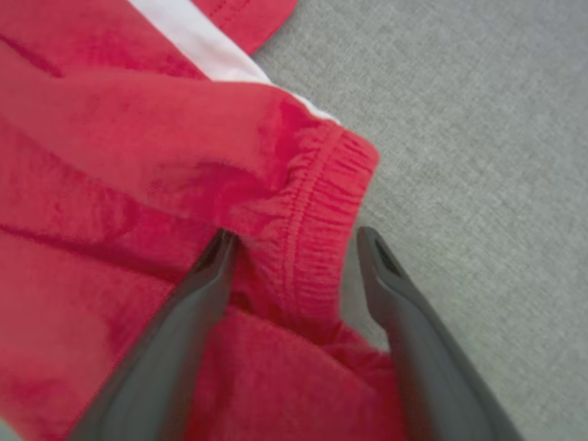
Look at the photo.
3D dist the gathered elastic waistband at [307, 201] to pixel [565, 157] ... 4.4 in.
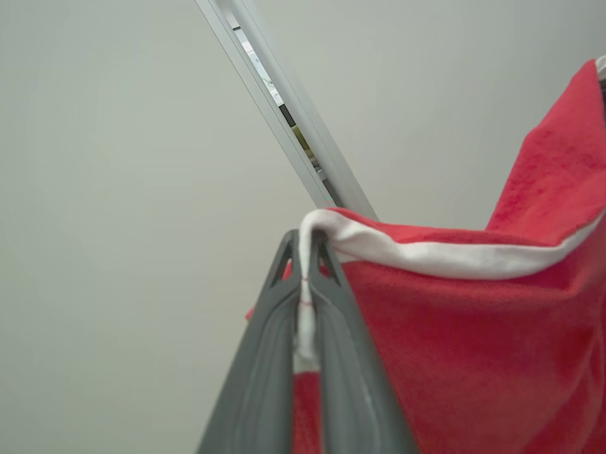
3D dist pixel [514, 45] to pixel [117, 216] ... 29.9 in.
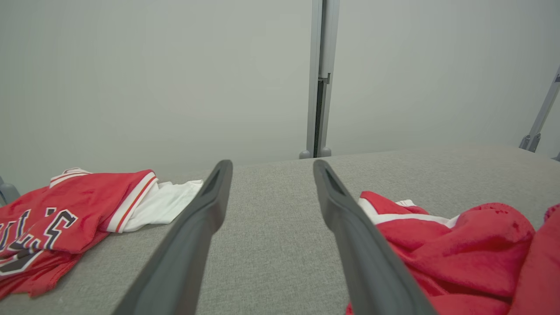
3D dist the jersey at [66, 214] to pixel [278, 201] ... 10.3 in.
